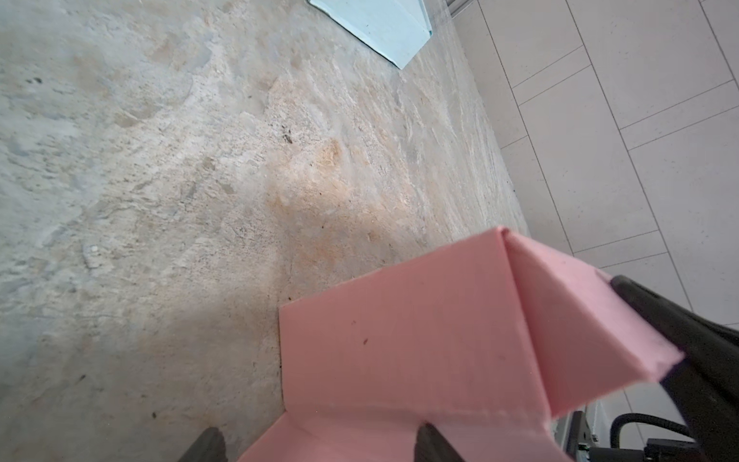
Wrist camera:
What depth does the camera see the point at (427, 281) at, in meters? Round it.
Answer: It's 0.10 m away.
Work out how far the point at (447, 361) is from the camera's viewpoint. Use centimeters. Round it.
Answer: That's 9 cm.
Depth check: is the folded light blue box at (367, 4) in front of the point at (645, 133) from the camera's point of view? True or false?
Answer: true
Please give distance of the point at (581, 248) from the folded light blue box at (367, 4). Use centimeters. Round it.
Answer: Around 61 cm.
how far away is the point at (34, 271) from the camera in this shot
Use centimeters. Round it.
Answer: Looks like 8 cm.
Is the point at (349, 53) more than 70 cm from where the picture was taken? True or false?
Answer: false
